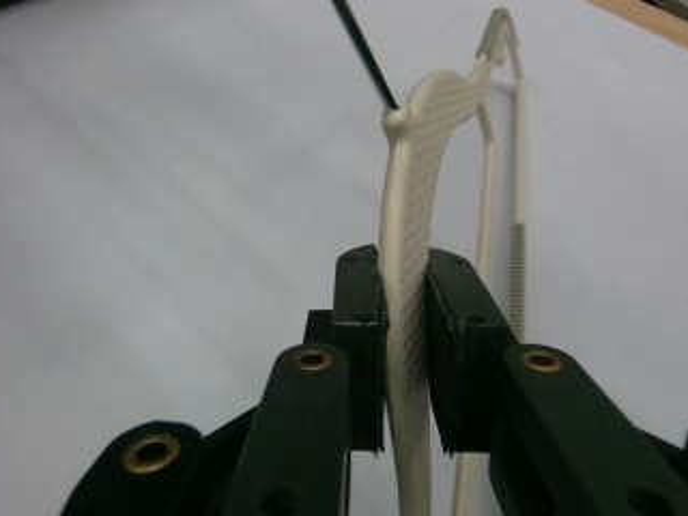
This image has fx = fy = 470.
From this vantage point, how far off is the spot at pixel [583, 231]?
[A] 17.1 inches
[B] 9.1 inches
[B]
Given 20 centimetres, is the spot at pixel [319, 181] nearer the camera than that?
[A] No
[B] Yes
[A]
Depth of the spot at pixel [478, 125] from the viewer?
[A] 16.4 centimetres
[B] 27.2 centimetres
[B]
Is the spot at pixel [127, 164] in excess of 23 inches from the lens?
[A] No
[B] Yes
[A]
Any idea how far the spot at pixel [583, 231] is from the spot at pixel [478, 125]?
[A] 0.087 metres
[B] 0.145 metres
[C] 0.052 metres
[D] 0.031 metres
[A]
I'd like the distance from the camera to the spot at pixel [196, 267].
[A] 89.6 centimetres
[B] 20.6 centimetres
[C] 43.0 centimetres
[B]
